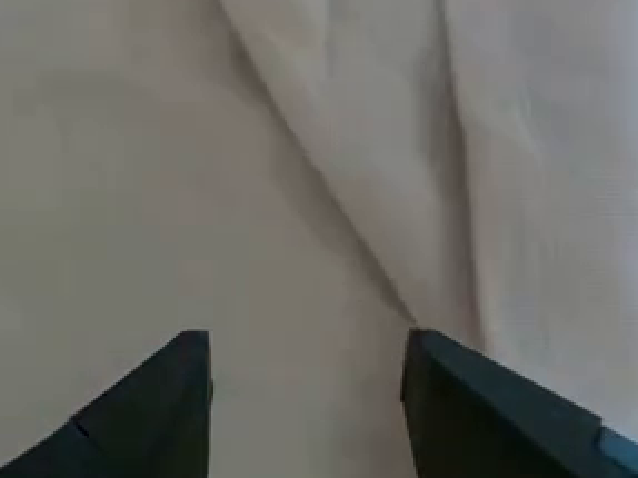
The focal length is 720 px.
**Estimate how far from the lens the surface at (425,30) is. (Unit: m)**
Looks like 0.148 m.

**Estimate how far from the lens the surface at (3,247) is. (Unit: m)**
Looks like 0.121 m.

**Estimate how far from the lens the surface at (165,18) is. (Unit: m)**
Looks like 0.133 m.

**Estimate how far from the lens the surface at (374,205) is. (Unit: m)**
Looks like 0.142 m.

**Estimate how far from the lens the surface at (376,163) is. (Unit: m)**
Looks like 0.143 m.

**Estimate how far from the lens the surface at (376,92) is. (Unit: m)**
Looks like 0.144 m.

